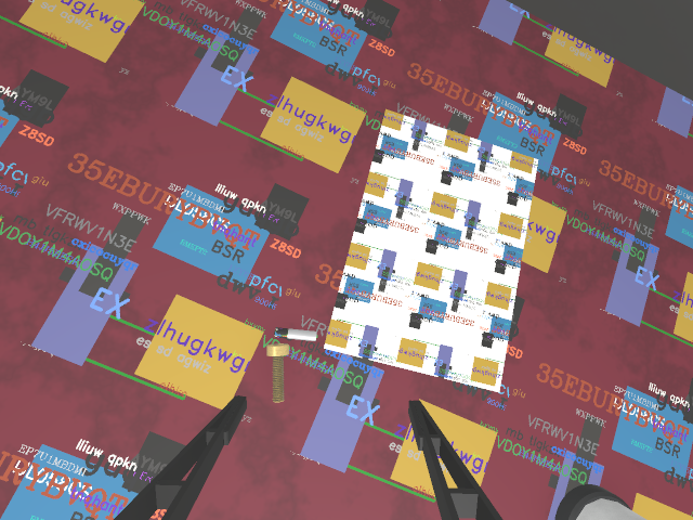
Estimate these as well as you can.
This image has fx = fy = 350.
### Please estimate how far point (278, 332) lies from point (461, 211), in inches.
10.2 inches

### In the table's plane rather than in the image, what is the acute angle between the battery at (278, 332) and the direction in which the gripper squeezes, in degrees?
5 degrees

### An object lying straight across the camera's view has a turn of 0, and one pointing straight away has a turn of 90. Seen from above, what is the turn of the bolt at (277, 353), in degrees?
88 degrees

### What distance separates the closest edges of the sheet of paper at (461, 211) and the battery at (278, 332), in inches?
0.4 inches

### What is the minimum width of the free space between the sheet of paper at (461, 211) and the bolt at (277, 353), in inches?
1.5 inches

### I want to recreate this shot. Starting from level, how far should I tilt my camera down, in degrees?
78 degrees

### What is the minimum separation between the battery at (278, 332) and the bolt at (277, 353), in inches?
0.2 inches

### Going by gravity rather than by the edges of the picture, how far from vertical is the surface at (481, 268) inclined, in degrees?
90 degrees

